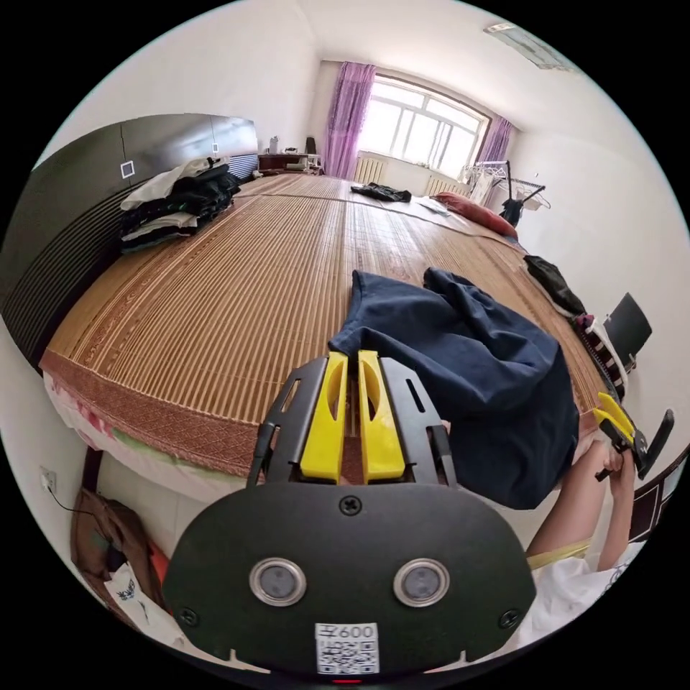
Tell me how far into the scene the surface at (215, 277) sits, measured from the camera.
The camera is 40.7 centimeters from the surface at (215, 277).
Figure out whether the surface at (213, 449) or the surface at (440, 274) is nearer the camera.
That would be the surface at (213, 449).
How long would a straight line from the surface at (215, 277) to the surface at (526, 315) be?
98.9 centimeters or so.
